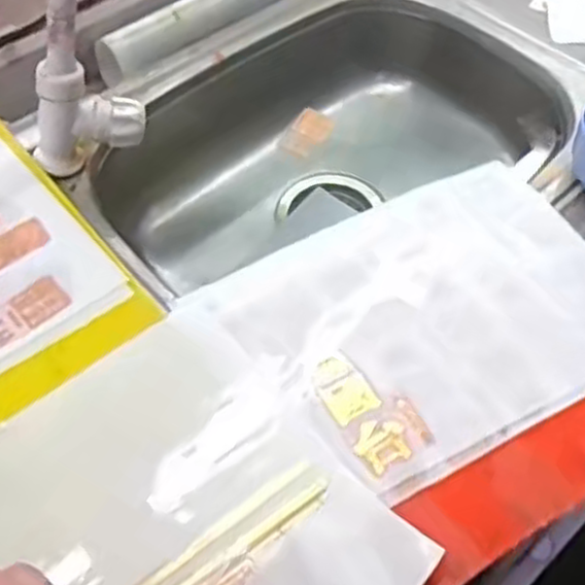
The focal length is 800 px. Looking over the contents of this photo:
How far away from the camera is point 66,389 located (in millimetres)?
521

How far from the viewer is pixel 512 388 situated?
532 millimetres

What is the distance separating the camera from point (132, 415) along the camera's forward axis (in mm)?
510

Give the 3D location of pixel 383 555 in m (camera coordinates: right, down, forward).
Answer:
(0.050, 0.142, 0.465)

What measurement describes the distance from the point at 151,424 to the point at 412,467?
0.525 ft

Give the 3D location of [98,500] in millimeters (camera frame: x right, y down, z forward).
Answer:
(-113, 118, 481)

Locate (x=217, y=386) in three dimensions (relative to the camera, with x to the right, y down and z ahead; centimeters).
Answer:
(-4.7, 5.8, 51.5)

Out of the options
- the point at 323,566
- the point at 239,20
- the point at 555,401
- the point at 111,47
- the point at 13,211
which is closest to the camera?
the point at 323,566

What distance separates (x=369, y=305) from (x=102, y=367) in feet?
0.601

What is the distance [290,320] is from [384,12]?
384 millimetres

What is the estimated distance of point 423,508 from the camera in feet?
1.596

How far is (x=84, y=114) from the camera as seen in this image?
2.035 feet

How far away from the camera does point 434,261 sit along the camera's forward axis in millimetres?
581

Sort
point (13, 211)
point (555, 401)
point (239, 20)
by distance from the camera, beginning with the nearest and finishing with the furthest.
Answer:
point (555, 401) < point (13, 211) < point (239, 20)

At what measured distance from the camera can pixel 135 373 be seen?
1.725ft

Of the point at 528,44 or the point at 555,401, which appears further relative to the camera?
the point at 528,44

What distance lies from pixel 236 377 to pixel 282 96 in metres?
0.370

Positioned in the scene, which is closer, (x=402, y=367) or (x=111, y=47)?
(x=402, y=367)

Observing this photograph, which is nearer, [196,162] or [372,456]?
[372,456]

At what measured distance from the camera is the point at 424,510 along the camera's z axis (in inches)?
19.13

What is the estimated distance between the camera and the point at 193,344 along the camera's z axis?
0.536 meters

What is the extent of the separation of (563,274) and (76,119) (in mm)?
389

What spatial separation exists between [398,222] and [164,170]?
273 mm
